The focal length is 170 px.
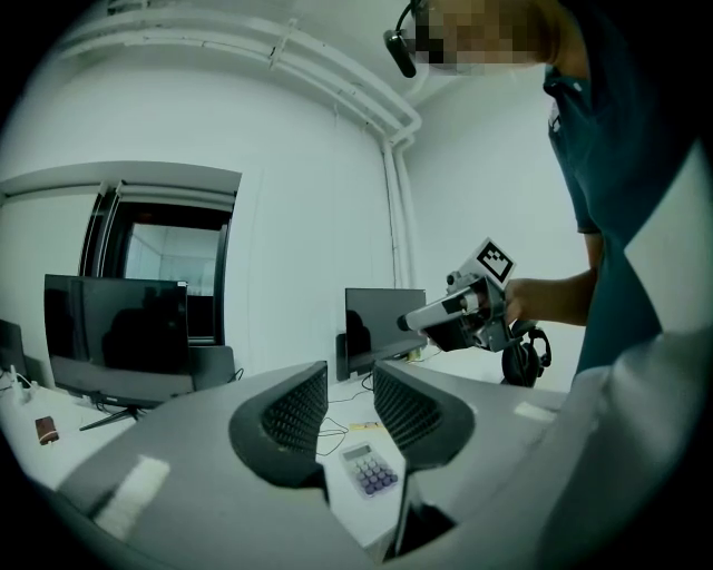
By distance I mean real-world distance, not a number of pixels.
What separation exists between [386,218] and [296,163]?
762mm

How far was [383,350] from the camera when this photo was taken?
31.19 inches

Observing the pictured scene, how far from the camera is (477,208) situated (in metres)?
1.02

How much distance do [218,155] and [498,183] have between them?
5.726 feet

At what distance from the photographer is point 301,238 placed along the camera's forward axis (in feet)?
2.70

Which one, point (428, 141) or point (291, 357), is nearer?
point (291, 357)

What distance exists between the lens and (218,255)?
2.391ft

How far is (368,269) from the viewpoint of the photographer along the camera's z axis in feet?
3.59

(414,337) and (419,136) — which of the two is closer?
(414,337)

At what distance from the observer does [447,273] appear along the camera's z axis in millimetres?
1183

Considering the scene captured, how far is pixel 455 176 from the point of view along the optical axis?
111.8cm

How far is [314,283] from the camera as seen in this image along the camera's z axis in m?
0.85

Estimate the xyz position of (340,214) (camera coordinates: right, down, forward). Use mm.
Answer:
(-85, -448, 1001)

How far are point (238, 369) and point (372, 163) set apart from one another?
1.70 m

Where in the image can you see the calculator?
(368, 468)

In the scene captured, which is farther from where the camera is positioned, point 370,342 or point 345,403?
point 370,342

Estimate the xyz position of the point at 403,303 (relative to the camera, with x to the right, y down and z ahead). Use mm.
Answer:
(275, 97, 905)

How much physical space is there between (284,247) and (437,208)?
121.5cm
